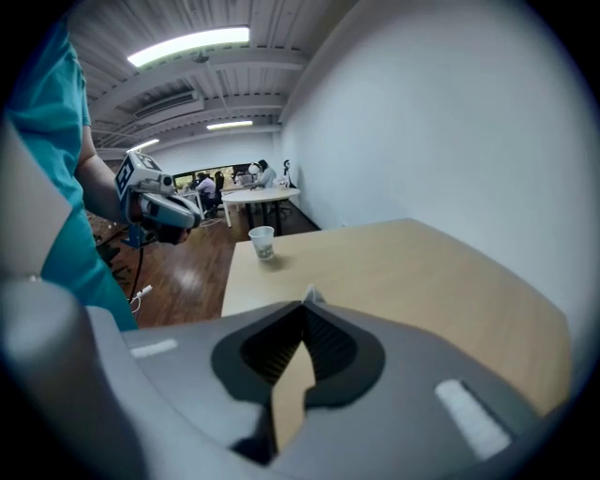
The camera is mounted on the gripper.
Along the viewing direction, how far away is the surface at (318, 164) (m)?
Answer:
2.035
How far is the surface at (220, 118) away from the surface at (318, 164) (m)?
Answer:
4.483
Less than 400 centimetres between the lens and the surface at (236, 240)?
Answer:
Yep
